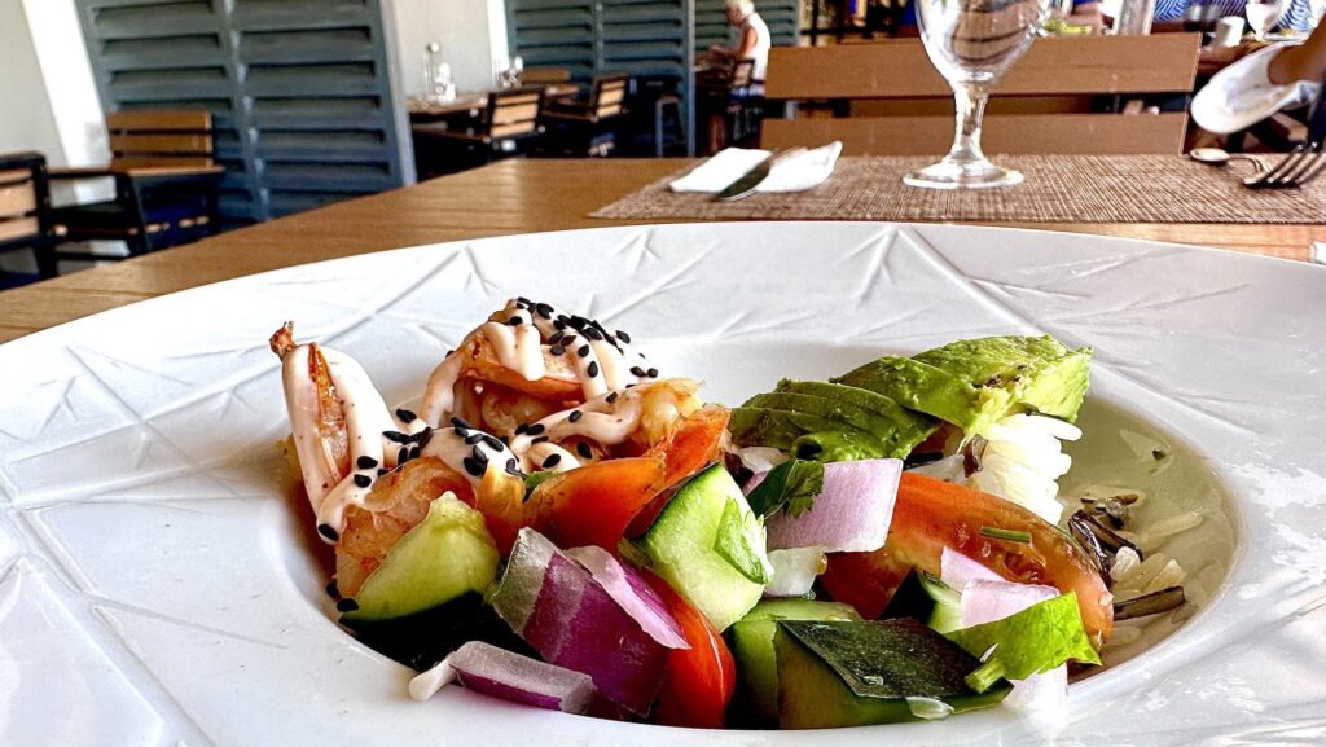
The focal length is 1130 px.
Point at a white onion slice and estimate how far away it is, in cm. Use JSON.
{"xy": [843, 510], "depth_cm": 19.8}
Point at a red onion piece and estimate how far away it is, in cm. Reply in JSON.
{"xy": [578, 623], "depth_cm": 17.0}
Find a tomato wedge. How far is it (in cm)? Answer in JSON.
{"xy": [961, 534], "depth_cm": 20.4}
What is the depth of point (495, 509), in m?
0.202
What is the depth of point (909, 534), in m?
0.206
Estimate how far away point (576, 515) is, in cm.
19.6
